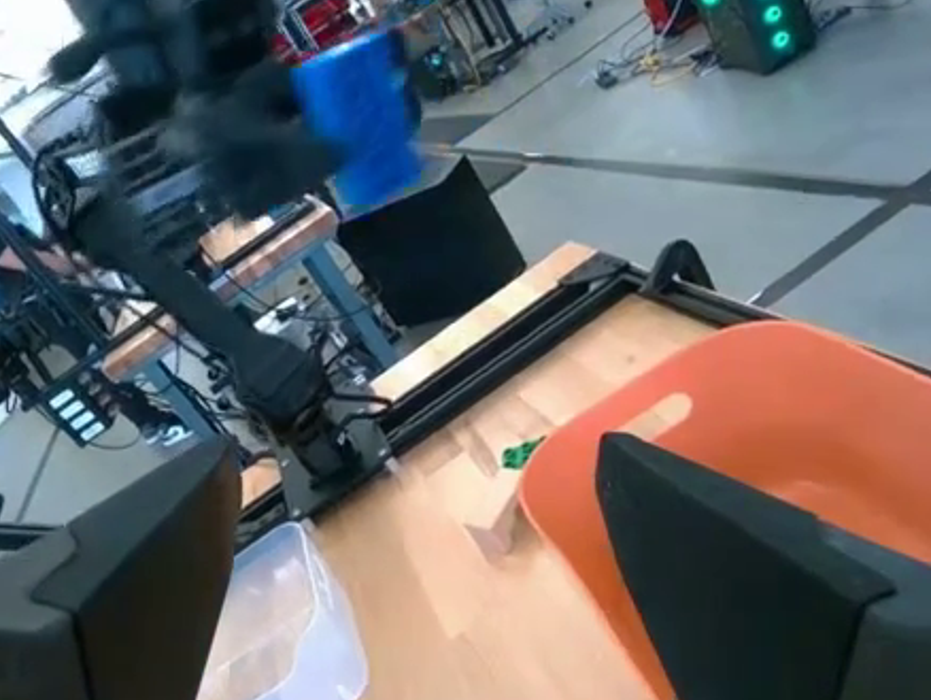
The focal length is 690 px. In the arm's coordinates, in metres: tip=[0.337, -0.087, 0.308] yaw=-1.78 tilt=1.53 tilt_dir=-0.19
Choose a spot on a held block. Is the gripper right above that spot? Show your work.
Held block: at (360, 94)
Where the gripper would land: below the picture
Offset right in the picture ≈ 0.010 m
Offset up in the picture ≈ 0.230 m
Picture right, in the arm's axes = (cos(yaw), sin(yaw)) = (cos(-1.78), sin(-1.78)) = (-0.208, -0.978)
Picture up, in the arm's axes = (-sin(yaw), cos(yaw)) = (0.978, -0.208)
Move = offset right × picture right + offset up × picture up = 0.010 × (-0.208, -0.978) + 0.230 × (0.978, -0.208) = (0.223, -0.058) m
Goal = tip + move = (0.337, -0.087) + (0.223, -0.058) = (0.560, -0.145) m
Length of the move = √(0.223² + (-0.058)²) = 0.230 m
Lined up (within 0.02 m)? 0.230 ≥ 0.02, so no
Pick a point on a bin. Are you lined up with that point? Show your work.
Bin: at (815, 456)
Where the gripper would land: below the picture
Offset right in the picture ≈ 0.128 m
Offset up in the picture ≈ 0.244 m
Picture right, in the arm's axes = (cos(yaw), sin(yaw)) = (cos(-1.78), sin(-1.78)) = (-0.208, -0.978)
Picture up, in the arm's axes = (-sin(yaw), cos(yaw)) = (0.978, -0.208)
Move = offset right × picture right + offset up × picture up = 0.128 × (-0.208, -0.978) + 0.244 × (0.978, -0.208) = (0.212, -0.176) m
Goal = tip + move = (0.337, -0.087) + (0.212, -0.176) = (0.549, -0.263) m
Length of the move = √(0.212² + (-0.176)²) = 0.276 m
Lined up (within 0.02 m)? 0.276 ≥ 0.02, so no
